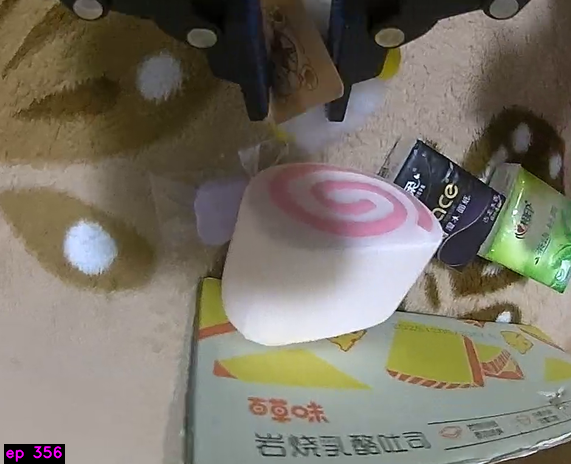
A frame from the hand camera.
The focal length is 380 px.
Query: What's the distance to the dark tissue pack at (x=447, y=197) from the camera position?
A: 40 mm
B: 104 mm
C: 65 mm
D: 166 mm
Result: D
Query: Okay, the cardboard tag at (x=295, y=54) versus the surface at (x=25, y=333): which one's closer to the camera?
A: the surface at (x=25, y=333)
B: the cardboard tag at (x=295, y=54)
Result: B
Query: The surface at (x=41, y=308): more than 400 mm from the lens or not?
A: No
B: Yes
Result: A
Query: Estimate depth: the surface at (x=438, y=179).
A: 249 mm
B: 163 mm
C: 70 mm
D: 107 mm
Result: B
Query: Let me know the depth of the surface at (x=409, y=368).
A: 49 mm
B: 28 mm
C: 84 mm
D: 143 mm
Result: D
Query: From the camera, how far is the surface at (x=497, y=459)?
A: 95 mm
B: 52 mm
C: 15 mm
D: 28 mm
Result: A
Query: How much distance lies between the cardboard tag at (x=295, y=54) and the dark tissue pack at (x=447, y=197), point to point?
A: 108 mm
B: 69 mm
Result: A
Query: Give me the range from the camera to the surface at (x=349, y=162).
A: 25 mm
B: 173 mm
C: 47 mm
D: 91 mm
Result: B
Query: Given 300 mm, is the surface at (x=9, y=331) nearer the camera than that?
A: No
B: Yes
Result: B
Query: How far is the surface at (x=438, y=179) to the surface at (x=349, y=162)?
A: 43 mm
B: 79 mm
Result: A
